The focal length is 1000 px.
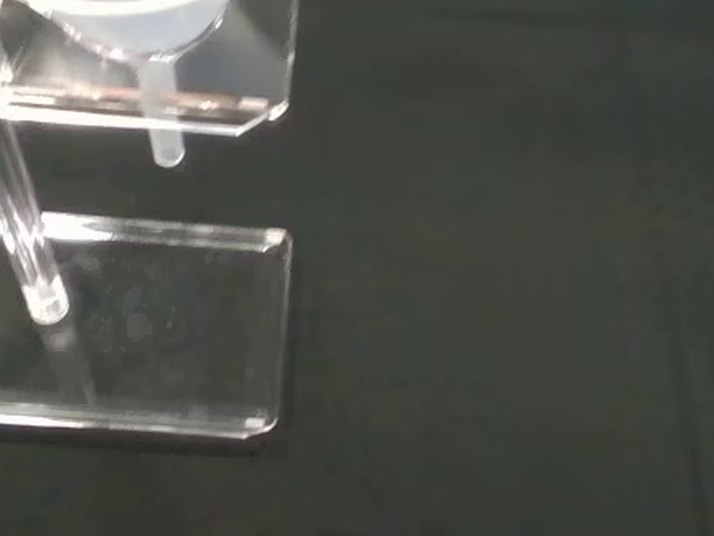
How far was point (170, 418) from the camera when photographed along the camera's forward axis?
0.402m

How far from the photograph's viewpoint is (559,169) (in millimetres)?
491

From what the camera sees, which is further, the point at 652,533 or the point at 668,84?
the point at 668,84

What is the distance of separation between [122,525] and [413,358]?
0.135 m

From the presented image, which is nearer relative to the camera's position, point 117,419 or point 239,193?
point 117,419

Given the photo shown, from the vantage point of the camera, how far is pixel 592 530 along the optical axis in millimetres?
396

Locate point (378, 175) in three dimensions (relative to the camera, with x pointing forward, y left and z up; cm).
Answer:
(47.9, -1.0, 4.4)

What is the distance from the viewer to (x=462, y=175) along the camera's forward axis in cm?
48.4

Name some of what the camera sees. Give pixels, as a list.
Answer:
- transparent funnel stand [14,203]

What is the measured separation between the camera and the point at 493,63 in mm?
526

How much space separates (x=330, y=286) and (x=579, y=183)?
13.4 cm

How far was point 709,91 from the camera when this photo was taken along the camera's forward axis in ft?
1.731

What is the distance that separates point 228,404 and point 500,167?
7.04 inches

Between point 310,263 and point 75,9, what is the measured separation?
238 mm

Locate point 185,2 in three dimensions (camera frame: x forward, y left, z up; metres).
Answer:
(0.225, 0.039, 0.060)

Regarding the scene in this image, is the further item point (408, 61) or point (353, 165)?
point (408, 61)

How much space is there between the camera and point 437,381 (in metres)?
0.423

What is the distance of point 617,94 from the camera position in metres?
0.521
